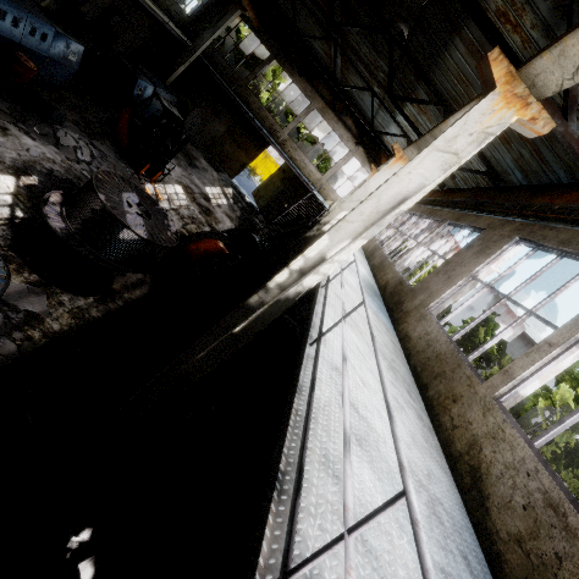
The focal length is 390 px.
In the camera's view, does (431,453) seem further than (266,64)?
No

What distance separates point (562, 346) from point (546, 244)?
127 inches

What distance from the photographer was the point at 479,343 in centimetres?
5094

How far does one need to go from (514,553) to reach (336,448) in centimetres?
217

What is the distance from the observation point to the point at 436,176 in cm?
485

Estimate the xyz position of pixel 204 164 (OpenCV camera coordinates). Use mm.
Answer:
(-5073, -7808, 24214)

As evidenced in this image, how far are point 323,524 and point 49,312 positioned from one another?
6901mm

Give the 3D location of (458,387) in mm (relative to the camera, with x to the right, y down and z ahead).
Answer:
(2571, 1458, 5757)

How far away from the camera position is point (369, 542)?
7.39 ft

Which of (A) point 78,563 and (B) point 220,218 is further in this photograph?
(B) point 220,218

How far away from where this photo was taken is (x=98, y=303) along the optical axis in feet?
27.8

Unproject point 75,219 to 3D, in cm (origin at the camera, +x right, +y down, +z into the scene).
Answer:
(-396, -136, 771)

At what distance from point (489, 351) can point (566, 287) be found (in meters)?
53.8

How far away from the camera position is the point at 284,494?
1953 millimetres

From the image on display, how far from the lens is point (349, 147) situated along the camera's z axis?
25742 millimetres

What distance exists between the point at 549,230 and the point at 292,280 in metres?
5.74

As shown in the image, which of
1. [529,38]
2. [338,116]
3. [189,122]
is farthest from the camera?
[338,116]

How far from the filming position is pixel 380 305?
1054cm

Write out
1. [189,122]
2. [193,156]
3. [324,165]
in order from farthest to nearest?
[324,165]
[193,156]
[189,122]

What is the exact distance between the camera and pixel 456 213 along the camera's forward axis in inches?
545

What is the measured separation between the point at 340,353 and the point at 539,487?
228 cm

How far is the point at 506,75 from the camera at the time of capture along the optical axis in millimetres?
4442

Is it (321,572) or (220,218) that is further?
(220,218)
